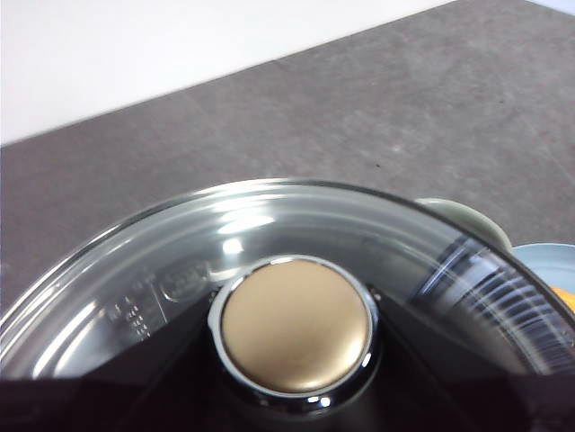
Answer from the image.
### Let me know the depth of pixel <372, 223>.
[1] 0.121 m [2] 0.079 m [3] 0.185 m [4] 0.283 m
3

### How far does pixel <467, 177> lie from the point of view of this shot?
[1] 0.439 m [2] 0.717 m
1

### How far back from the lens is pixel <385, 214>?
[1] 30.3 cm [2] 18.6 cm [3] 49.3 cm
2

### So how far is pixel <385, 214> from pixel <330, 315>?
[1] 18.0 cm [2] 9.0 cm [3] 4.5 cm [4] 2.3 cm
2

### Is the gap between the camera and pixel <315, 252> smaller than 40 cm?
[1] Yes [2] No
1

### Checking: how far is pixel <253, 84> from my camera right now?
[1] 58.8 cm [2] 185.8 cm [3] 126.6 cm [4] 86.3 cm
1

